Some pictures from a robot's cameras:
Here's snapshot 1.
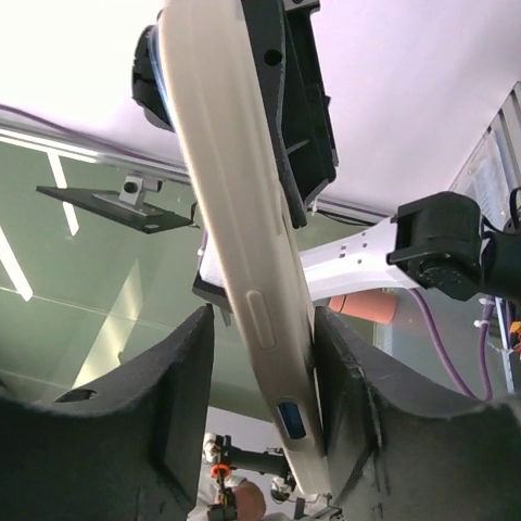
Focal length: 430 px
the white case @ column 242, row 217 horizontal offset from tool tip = 0.4 centimetres to the left
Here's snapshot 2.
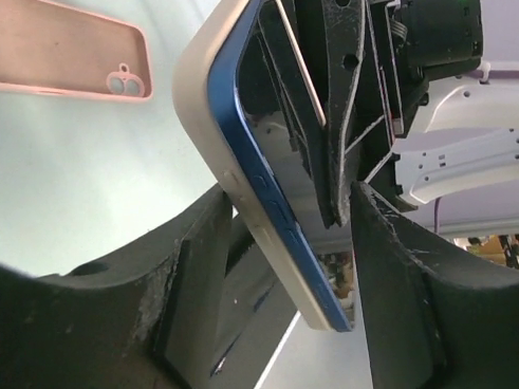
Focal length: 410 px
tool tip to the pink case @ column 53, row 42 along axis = 18.2 centimetres
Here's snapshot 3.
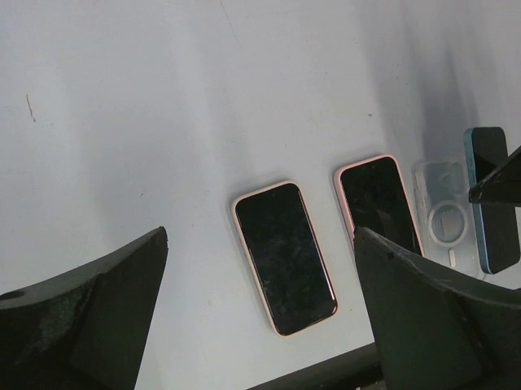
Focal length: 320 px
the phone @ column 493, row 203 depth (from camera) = 29.0 centimetres
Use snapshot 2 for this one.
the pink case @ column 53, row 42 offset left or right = 18.6 centimetres to the left
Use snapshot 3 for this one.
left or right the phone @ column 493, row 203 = right
